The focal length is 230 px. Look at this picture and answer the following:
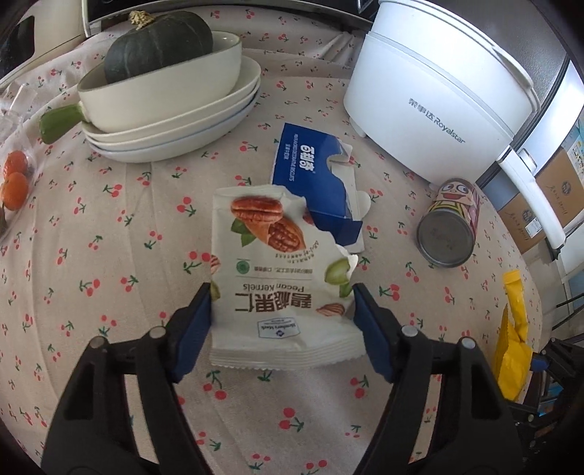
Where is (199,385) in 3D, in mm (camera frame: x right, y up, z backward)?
(-43, -81, -91)

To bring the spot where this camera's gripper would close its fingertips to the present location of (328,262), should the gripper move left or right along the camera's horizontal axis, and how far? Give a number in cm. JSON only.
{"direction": "right", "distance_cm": 2.3}

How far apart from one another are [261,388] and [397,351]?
7.4 centimetres

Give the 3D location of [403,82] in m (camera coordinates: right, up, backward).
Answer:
(0.110, 0.133, -0.149)

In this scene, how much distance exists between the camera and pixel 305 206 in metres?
0.120

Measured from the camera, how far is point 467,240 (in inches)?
4.79

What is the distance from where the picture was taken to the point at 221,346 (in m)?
0.091

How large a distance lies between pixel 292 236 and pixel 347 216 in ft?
0.134

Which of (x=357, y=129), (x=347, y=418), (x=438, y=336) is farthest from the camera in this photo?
(x=357, y=129)

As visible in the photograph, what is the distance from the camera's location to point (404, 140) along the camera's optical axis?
7.23 inches

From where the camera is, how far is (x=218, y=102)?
0.415 feet

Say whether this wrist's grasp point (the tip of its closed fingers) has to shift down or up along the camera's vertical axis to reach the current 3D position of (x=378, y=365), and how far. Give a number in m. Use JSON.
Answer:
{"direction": "down", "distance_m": 0.018}

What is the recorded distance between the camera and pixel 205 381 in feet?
0.306

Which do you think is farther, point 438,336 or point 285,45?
point 285,45

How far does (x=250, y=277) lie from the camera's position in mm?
106

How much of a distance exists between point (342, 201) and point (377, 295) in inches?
2.55

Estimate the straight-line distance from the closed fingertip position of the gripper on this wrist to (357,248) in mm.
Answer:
58

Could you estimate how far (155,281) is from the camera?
0.375 feet

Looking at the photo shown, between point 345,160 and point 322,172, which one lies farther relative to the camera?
point 345,160

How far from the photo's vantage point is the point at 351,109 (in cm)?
22.4

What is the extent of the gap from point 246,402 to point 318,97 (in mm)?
329

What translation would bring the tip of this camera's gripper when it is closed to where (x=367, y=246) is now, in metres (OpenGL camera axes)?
(0.060, 0.023, -0.020)

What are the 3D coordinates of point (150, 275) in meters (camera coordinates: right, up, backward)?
(-0.078, -0.027, -0.115)

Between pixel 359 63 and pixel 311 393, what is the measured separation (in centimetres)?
30.2

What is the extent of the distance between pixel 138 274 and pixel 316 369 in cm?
11.5

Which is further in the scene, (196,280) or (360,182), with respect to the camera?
(360,182)

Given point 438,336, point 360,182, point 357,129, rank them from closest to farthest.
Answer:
point 438,336, point 360,182, point 357,129
